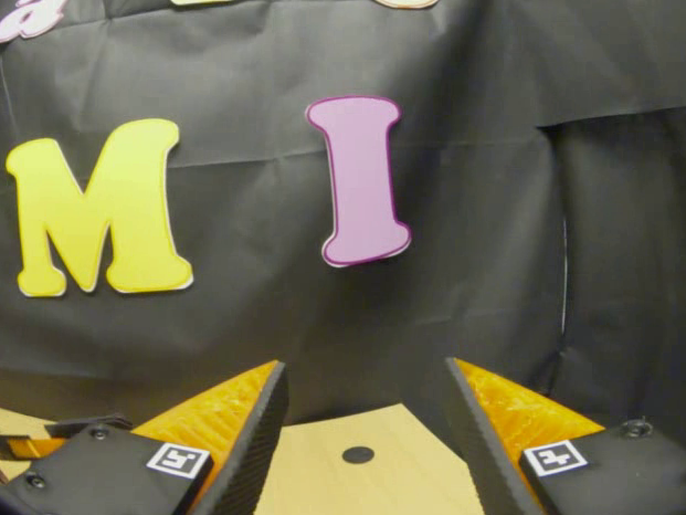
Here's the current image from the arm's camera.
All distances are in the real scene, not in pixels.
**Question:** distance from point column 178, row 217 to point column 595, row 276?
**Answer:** Around 80.9 centimeters.

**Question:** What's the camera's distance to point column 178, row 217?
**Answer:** Around 50.3 centimeters.

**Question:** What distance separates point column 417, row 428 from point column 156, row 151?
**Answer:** Around 71.7 centimeters.

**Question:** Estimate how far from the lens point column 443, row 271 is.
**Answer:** Around 65.1 centimeters.

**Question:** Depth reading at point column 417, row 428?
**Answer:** Around 59.7 centimeters.

